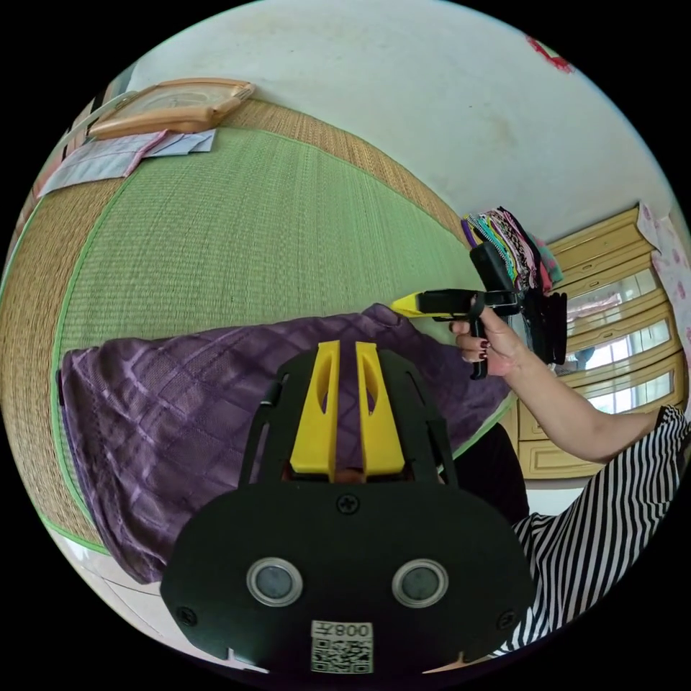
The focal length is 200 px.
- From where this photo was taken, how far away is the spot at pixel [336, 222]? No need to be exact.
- 29 cm
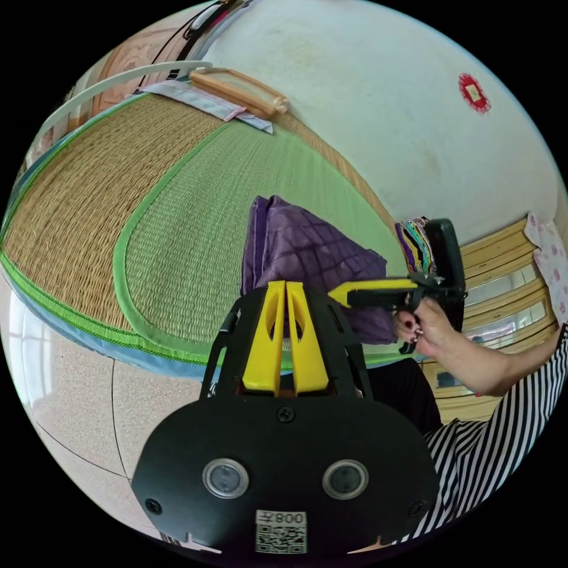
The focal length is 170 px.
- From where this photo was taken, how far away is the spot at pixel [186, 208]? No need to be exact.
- 17 cm
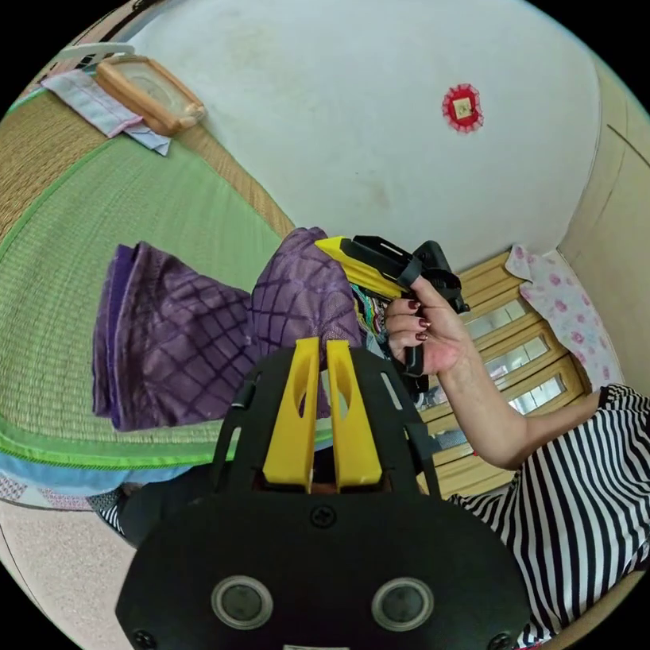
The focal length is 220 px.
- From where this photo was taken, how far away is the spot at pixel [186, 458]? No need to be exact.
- 16 cm
